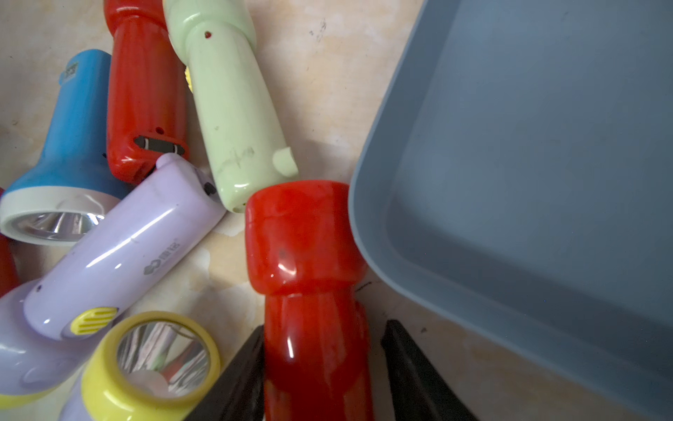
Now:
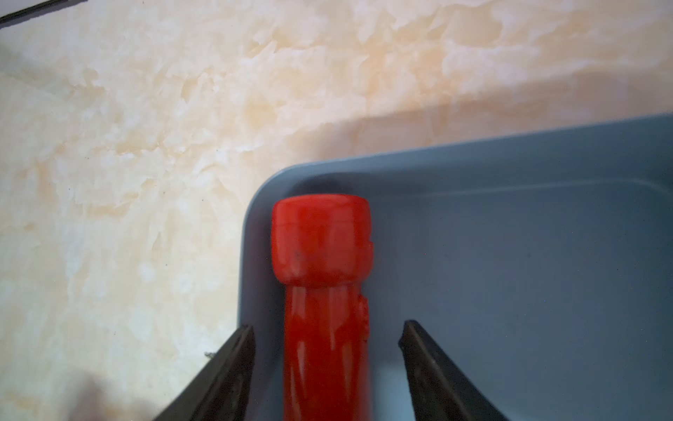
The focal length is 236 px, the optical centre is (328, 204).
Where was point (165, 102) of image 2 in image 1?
out of view
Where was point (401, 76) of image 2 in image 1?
out of view
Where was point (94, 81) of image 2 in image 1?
out of view
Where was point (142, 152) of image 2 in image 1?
out of view
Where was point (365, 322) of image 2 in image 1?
moved
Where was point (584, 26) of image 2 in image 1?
out of view
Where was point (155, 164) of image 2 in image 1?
out of view
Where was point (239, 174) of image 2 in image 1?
out of view
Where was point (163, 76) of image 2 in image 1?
out of view
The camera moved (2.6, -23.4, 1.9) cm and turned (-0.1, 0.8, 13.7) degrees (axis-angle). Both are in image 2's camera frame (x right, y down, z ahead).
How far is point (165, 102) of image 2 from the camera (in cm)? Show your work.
In image 1: out of view, so can't triangulate
Depth ~ 19.2 cm
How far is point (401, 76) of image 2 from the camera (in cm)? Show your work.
In image 1: out of view, so can't triangulate
Depth ~ 13.7 cm
